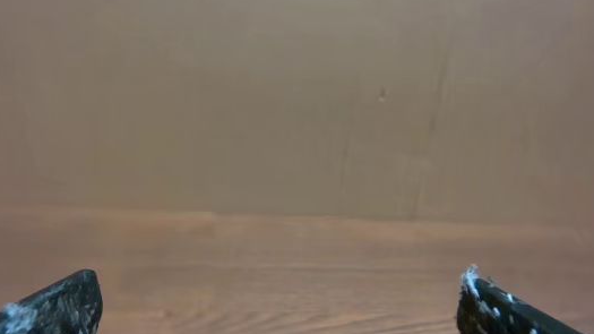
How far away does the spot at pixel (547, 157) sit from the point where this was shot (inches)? 27.5 inches
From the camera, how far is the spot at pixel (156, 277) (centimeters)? 46.4 centimeters
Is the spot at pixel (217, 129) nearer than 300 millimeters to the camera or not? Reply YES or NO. NO
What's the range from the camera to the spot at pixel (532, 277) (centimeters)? 55.0 centimeters
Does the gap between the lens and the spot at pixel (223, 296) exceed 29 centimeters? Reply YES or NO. YES
